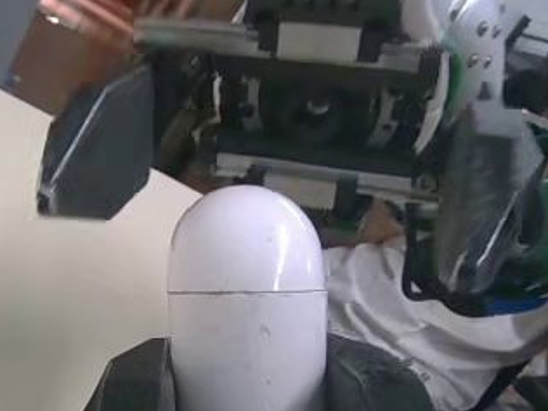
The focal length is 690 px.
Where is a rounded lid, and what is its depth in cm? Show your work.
Position in the image: (245, 238)
Endpoints: (174, 239), (318, 239)
Size in pixels = 318 - 174 = 144 px
Real size ≈ 1.9 cm
Depth = focal length × real size / size in pixels = 690 × 1.9 / 144 = 9.1 cm
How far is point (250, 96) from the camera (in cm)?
16.5
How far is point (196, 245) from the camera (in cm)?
8.7
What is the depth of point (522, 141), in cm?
12.9
